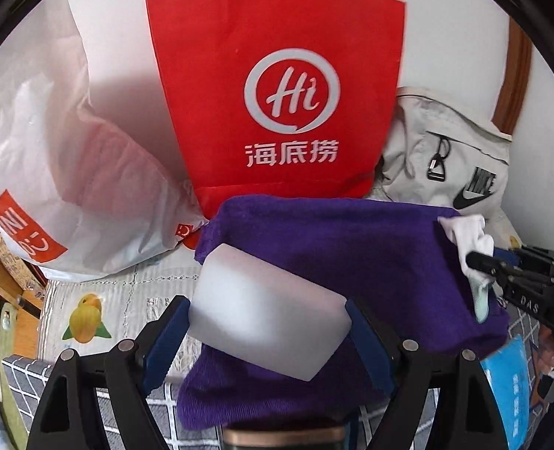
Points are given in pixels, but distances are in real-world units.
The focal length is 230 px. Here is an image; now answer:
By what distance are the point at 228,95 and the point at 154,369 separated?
0.650 ft

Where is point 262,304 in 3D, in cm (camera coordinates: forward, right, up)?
(9.9, -0.6, -3.6)

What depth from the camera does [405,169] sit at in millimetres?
276

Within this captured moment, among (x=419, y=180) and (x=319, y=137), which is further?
(x=419, y=180)

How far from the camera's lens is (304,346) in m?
0.103

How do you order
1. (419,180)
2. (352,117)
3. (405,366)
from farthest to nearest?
1. (419,180)
2. (352,117)
3. (405,366)

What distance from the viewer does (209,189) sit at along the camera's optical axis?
0.252 meters

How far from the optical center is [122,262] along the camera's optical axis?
0.201 metres

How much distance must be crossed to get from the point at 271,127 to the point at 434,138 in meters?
0.224

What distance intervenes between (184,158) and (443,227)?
33.1cm

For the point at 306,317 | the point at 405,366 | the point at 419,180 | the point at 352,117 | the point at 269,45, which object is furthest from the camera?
the point at 419,180

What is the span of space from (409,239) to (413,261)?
0.034 m

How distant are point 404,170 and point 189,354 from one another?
344 mm

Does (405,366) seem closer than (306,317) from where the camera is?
Yes

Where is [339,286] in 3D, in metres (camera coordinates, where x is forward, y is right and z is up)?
(0.223, 0.064, -0.062)

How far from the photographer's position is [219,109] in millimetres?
181

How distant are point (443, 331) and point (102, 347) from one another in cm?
37.4

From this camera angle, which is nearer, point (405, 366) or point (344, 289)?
point (405, 366)

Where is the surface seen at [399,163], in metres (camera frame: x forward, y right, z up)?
(0.280, 0.173, 0.089)

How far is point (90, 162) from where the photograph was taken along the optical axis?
5.21 inches

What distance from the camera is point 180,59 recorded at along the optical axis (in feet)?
0.451

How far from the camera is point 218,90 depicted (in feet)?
0.546

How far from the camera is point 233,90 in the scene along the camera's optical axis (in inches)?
6.65
